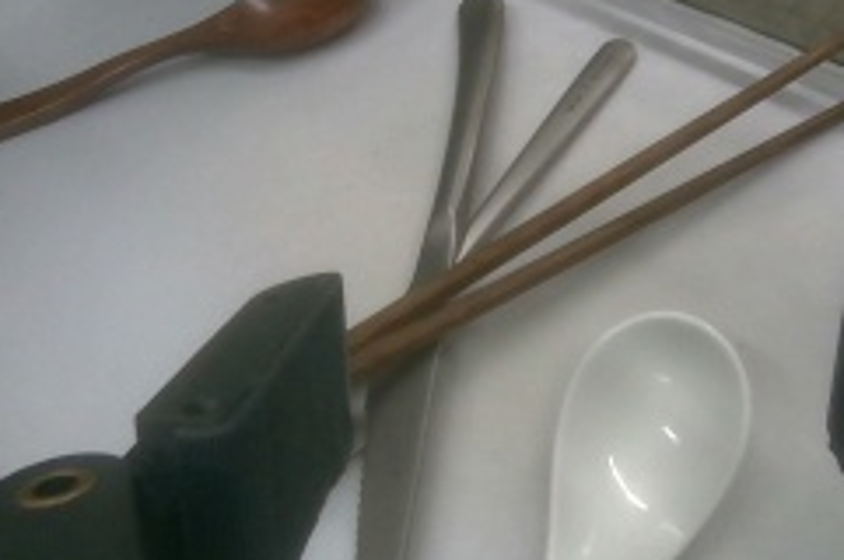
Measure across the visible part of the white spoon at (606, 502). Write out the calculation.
Real size ~ 3.4 cm
Edges: (551, 492), (706, 521)
Size in the image = sqrt((706 - 551)**2 + (521 - 492)**2) = 158 px
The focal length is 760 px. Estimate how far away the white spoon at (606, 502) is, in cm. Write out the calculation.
Depth = focal length * real size / size in the image = 760 * 3.4 / 158 = 16.4 cm
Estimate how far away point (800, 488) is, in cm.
17.6
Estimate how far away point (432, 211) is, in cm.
22.8
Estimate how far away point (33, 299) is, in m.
0.239
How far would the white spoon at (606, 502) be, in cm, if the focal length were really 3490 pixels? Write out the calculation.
Depth = focal length * real size / size in the image = 3490 * 3.4 / 158 = 75.1 cm
